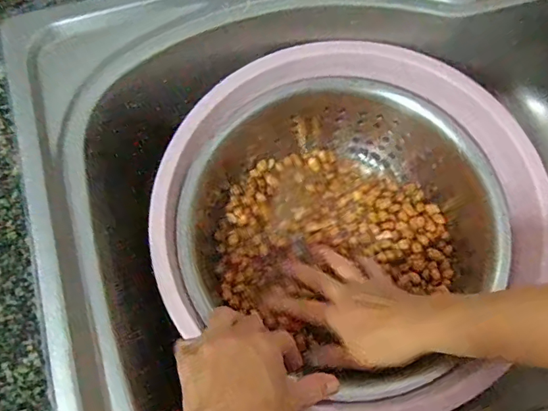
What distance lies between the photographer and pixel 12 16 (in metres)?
0.390

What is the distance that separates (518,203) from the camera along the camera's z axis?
419 millimetres

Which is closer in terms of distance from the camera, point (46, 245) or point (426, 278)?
point (46, 245)

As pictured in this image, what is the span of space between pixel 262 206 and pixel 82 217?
0.660 feet

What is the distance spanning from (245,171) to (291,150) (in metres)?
0.061

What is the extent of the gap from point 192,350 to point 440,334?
181 mm

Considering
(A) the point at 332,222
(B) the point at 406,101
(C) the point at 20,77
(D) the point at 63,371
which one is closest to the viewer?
(D) the point at 63,371

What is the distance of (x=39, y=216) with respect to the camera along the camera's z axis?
1.093 ft

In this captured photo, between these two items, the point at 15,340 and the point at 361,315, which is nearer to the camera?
the point at 15,340

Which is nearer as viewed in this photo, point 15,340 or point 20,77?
point 15,340

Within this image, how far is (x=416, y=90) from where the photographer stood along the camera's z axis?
45.5 cm

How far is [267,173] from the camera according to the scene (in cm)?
51.3

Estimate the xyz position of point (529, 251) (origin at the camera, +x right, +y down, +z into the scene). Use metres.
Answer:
(0.217, 0.039, 0.404)

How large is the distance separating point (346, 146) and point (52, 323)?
0.344 metres

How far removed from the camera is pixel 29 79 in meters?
0.367

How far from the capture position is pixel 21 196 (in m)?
0.339

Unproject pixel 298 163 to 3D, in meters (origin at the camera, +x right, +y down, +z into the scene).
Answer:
(0.027, -0.046, 0.522)

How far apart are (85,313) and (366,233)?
290mm

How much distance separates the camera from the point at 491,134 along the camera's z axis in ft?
1.422

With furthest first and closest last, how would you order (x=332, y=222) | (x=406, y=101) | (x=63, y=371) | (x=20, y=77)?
(x=332, y=222), (x=406, y=101), (x=20, y=77), (x=63, y=371)

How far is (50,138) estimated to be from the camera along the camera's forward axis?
0.355 metres

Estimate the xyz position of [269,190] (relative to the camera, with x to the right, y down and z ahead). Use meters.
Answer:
(-0.005, -0.016, 0.508)

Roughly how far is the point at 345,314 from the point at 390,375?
6.5cm
